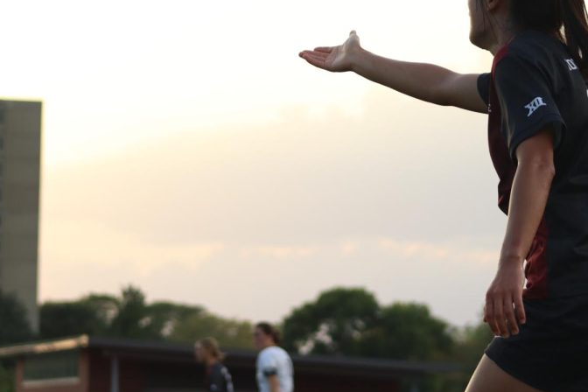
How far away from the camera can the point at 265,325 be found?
1472 cm

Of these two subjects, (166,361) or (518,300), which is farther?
(166,361)

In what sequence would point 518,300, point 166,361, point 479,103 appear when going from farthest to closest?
point 166,361
point 479,103
point 518,300

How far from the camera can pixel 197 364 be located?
4844 centimetres

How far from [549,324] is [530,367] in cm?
14

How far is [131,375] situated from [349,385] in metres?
8.05

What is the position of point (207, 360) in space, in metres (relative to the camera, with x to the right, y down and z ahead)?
(-1.03, 1.96, 16.63)

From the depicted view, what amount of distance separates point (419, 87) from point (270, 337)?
10310 millimetres

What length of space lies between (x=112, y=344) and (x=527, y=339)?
4221 cm

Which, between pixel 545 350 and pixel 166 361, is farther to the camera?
pixel 166 361

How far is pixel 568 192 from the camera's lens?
3999 mm

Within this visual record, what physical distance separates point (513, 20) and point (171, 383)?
44.6 meters

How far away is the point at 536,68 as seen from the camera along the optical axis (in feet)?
13.0

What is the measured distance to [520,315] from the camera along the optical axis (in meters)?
3.75

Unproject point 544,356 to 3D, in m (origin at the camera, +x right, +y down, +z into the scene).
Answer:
(0.70, 0.45, 3.86)

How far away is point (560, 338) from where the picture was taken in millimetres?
3844

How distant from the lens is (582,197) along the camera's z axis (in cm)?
401

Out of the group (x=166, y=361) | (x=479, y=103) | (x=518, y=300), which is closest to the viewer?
(x=518, y=300)

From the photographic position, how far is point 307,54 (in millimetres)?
4956

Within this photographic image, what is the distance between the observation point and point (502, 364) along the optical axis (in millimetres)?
3934

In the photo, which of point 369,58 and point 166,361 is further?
point 166,361

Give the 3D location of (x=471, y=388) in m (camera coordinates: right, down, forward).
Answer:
(0.52, 0.56, 4.03)

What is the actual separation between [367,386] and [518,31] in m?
46.8
